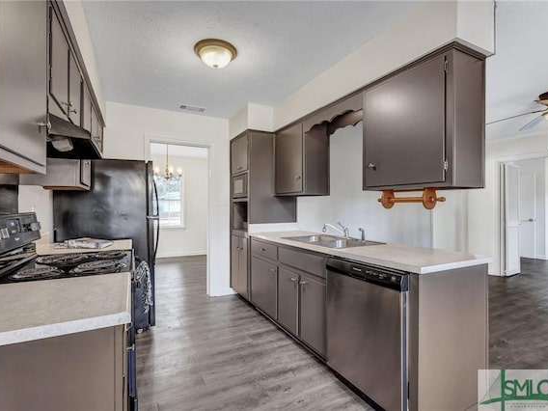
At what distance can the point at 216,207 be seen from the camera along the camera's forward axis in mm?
4069

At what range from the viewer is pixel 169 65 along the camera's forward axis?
8.64 ft

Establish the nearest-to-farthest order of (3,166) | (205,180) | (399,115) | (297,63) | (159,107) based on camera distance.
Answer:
1. (3,166)
2. (399,115)
3. (297,63)
4. (159,107)
5. (205,180)

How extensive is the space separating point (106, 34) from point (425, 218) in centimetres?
348

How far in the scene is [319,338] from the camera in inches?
89.2

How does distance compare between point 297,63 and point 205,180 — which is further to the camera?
point 205,180

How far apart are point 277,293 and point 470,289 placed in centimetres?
166

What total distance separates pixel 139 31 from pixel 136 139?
1748 millimetres

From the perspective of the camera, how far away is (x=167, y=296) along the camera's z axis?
395 centimetres

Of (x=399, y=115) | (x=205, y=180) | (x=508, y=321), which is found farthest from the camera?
(x=205, y=180)

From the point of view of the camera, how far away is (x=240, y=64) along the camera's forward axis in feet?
8.66

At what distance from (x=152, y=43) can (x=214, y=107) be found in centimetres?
146

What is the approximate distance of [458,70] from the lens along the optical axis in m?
1.73

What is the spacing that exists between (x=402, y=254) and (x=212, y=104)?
2.88m

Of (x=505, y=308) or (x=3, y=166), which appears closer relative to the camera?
(x=3, y=166)

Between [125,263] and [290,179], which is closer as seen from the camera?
[125,263]

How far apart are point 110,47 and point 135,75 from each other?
1.64ft

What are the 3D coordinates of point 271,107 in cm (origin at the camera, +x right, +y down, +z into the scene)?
(-4, -129, 374)

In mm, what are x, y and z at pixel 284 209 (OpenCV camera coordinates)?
(131, 60, 3773)

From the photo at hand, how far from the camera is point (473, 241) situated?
17.4 ft

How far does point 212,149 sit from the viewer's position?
13.5 ft

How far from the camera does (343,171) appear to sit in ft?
11.6

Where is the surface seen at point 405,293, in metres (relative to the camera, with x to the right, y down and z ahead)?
(0.72, 0.48, 1.56)
